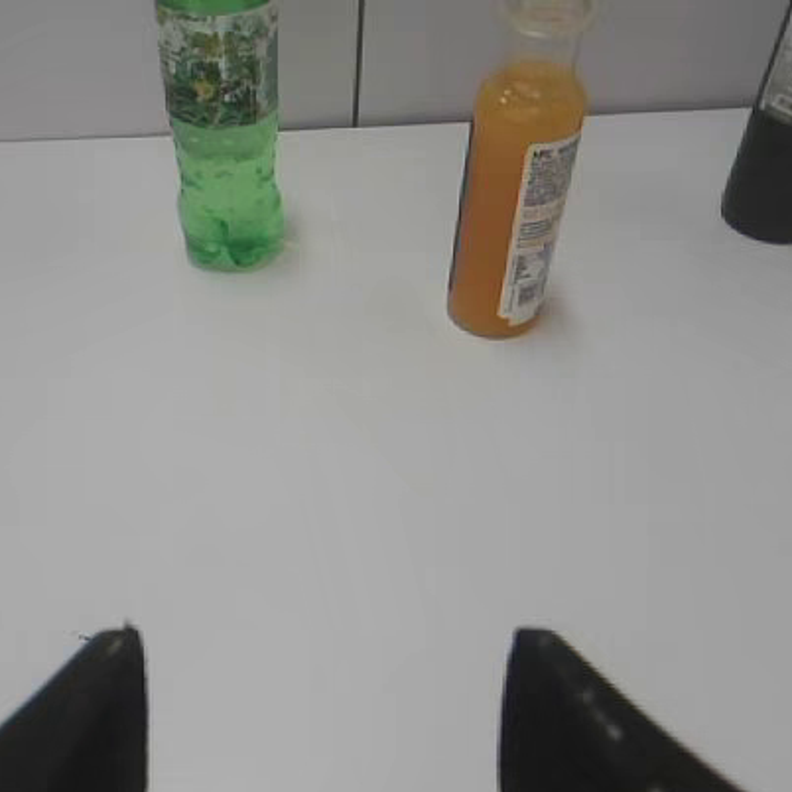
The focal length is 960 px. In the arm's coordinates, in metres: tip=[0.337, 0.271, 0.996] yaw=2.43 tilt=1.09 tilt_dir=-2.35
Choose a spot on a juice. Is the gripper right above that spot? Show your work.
Juice: pixel (513, 207)
Spot straight below the gripper: below the image
Offset right in the image ≈ 0.113 m
Offset up in the image ≈ 0.334 m
Image right, in the arm's axes = (cos(yaw), sin(yaw)) = (cos(2.43), sin(2.43)) = (-0.757, 0.653)
Image up, in the arm's axes = (-sin(yaw), cos(yaw)) = (-0.653, -0.757)
Move = offset right × image right + offset up × image up = 0.113 × (-0.757, 0.653) + 0.334 × (-0.653, -0.757) = (-0.304, -0.179) m
New position = tip + move = (0.337, 0.271) + (-0.304, -0.179) = (0.033, 0.092) m
Distance to move = √((-0.304)² + (-0.179)²) = 0.353 m
Lined up (within 0.02 m)? 0.353 ≥ 0.02, so no
